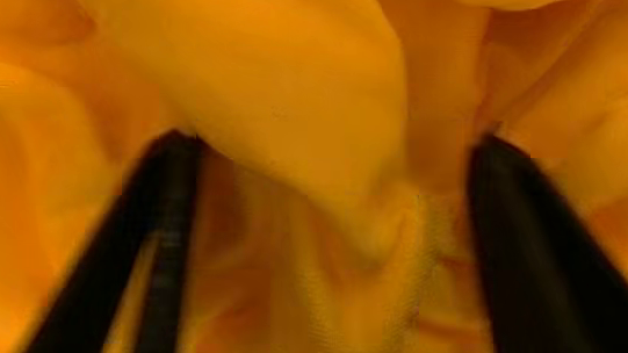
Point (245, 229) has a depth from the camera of 138 millimeters.
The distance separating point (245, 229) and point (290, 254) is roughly 11 millimeters.
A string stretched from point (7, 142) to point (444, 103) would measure 85 millimeters.
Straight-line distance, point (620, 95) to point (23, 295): 122 millimeters.
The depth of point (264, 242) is 137 millimeters.
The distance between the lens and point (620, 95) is 132 millimeters.
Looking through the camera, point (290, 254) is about 132 millimeters away.
